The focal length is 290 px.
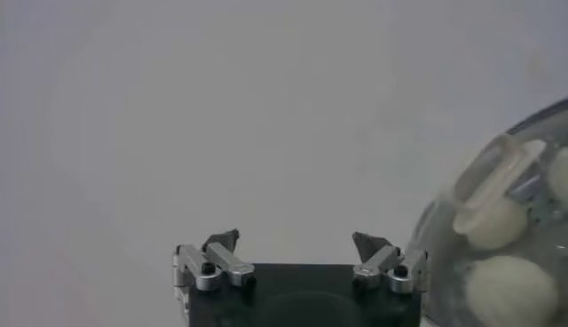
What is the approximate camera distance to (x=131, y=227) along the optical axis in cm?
42.5

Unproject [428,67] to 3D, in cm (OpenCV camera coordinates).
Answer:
(18.8, -12.8, 38.1)

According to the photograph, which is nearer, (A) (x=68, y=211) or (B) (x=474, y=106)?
(B) (x=474, y=106)

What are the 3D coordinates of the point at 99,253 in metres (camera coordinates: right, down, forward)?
(-0.277, 0.133, 0.431)

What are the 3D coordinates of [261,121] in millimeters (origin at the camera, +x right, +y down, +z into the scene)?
(-33, -59, 403)

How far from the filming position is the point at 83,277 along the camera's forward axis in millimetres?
436

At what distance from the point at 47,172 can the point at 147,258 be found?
0.630ft

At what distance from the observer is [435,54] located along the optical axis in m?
0.379

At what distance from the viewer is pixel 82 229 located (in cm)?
42.9

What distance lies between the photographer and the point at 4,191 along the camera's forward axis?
1.391ft

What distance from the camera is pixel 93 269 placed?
0.434 meters

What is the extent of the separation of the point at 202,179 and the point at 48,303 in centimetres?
31.1

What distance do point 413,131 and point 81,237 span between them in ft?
1.638

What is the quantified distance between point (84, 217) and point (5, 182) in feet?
0.405

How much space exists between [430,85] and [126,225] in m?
0.468

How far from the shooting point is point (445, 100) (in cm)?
38.1

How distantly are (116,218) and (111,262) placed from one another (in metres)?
0.069

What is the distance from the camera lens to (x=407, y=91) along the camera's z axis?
15.16 inches

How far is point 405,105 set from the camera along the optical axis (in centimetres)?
38.6

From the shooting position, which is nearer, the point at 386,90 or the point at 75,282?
the point at 386,90
